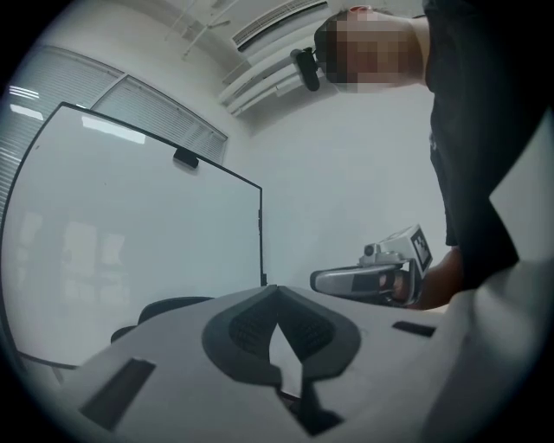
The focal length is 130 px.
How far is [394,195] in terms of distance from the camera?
644 mm

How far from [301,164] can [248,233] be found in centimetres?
73.4

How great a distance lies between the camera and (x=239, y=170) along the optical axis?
4.302 feet

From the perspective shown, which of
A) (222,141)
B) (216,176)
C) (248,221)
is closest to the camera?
(216,176)

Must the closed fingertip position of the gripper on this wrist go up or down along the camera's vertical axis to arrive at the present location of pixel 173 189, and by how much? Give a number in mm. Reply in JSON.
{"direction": "up", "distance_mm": 190}

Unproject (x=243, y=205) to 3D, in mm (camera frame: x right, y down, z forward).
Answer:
(-204, -101, 767)

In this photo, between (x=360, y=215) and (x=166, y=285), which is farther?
(x=360, y=215)

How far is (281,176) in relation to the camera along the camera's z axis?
1139 millimetres

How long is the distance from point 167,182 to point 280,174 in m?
0.903

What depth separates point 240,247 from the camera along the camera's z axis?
27.34 inches

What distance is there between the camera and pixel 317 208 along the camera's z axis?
0.904m

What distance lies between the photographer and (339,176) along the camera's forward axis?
0.862 m

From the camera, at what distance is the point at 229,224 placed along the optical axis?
26.28 inches

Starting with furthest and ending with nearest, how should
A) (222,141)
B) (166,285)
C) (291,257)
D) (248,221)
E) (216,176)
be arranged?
(222,141)
(291,257)
(248,221)
(216,176)
(166,285)

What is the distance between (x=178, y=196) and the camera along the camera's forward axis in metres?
0.472

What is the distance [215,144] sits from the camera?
1112 millimetres

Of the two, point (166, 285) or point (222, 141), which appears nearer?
point (166, 285)

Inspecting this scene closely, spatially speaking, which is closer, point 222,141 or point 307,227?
point 307,227

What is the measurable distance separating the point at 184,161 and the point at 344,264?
3.321 ft

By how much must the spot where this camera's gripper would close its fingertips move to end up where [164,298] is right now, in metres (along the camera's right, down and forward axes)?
(-0.426, 0.229, 0.244)

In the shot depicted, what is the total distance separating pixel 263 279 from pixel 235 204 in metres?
0.491

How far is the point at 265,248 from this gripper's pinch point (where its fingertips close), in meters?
0.977

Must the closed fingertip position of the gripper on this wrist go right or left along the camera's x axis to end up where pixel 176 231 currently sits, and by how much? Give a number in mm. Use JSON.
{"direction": "left", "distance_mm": 415}

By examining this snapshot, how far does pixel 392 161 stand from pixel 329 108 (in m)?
0.843

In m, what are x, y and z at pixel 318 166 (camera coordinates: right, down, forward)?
(0.321, -0.443, 0.966)

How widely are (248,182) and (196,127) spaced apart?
826 mm

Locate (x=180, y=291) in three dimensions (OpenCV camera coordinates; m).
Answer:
(-0.383, 0.273, 0.411)
